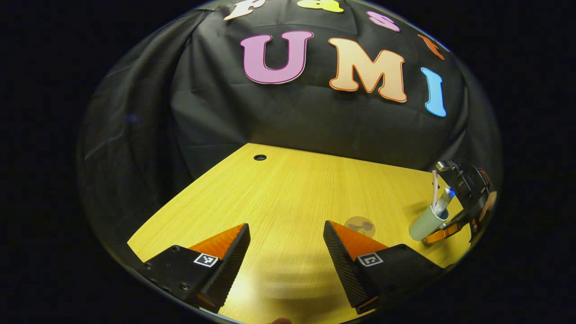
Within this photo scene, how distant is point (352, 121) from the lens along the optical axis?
53.7 centimetres

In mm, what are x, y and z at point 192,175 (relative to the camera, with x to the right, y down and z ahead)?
(-593, 82, 764)

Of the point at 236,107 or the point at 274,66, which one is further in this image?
the point at 236,107

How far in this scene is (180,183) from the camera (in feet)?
2.303

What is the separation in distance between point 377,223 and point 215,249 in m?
0.388

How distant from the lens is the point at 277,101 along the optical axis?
0.551m

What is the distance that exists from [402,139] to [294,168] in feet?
1.742

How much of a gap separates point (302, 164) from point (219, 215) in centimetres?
37.5

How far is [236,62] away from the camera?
44.5 centimetres

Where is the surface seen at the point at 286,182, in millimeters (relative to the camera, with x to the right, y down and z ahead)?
(-3, 69, 462)

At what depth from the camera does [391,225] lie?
0.291 meters

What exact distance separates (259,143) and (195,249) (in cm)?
65.9

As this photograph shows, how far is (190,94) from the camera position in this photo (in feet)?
1.728

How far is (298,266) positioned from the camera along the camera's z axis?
8.44 inches

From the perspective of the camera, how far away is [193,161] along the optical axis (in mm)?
712

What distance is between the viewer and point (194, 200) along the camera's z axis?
13.42 inches

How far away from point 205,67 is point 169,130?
41.6 centimetres

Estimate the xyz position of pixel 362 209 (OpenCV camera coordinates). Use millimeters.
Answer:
(219, 150, 357)

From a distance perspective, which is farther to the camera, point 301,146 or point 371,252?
point 301,146

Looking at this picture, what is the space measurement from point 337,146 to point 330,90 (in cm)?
27.9

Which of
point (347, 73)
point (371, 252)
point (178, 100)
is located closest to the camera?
point (371, 252)

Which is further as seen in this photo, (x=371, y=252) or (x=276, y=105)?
(x=276, y=105)

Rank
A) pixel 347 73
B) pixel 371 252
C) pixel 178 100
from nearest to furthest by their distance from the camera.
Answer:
pixel 371 252, pixel 347 73, pixel 178 100
